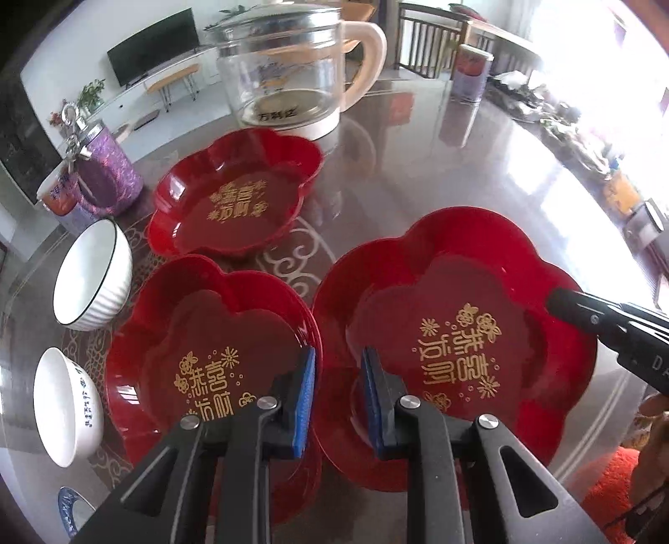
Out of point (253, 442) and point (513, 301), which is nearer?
point (253, 442)

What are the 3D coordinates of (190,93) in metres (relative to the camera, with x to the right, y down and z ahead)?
(-1.383, -1.816, 1.587)

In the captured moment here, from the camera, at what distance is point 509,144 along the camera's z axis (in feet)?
1.013

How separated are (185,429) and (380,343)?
116 millimetres

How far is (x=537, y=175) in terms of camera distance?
0.915 feet

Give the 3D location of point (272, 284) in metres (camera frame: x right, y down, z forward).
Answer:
(-0.042, -0.002, 0.160)

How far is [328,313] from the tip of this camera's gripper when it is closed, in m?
0.031

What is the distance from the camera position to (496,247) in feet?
0.491

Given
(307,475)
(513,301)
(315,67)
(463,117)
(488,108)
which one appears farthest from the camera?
(488,108)

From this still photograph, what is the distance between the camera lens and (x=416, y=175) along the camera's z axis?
0.264 m

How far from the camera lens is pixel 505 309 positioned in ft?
0.477

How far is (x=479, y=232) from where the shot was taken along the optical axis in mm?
151

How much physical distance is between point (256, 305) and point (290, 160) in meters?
0.164

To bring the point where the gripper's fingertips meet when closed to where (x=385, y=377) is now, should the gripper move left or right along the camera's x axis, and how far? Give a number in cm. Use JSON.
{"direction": "right", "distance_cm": 1.9}

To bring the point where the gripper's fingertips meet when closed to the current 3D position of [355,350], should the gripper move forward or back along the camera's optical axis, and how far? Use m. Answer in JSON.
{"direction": "forward", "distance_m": 0.021}

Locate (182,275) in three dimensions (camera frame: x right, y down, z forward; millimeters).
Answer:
(-121, -9, 173)

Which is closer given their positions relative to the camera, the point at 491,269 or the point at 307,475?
the point at 307,475

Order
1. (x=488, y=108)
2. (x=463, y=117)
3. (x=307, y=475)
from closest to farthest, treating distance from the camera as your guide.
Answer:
(x=307, y=475)
(x=463, y=117)
(x=488, y=108)

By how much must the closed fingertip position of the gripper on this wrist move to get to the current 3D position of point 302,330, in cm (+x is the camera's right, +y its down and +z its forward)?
(-2.2, -0.7, 3.1)

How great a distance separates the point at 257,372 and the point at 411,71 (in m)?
2.409

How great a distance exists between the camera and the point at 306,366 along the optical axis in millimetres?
103

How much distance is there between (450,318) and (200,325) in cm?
18.2

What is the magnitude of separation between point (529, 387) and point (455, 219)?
0.122m

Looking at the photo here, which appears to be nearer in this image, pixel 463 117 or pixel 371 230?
pixel 371 230

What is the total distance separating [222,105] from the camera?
1.417 metres

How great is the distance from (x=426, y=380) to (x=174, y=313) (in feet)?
0.635

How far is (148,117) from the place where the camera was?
1.477 meters
